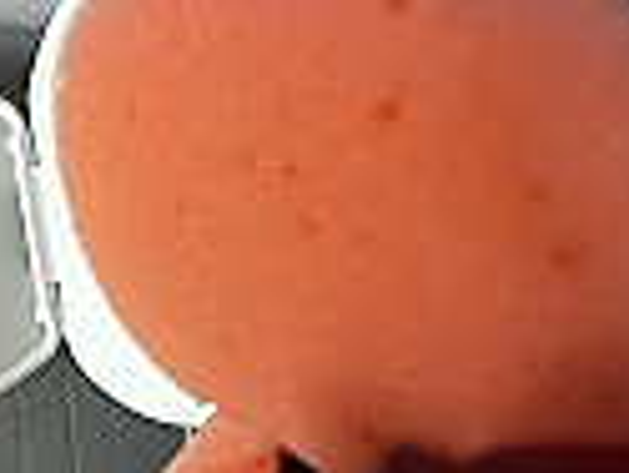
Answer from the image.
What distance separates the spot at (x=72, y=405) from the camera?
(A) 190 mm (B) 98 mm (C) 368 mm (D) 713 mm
(D)
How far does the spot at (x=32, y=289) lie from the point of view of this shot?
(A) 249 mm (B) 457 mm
(B)
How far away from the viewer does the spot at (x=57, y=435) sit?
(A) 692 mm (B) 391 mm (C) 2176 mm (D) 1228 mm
(A)
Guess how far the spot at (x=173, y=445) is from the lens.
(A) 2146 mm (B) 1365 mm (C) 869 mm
(C)
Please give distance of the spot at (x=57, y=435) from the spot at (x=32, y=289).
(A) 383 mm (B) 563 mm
(A)
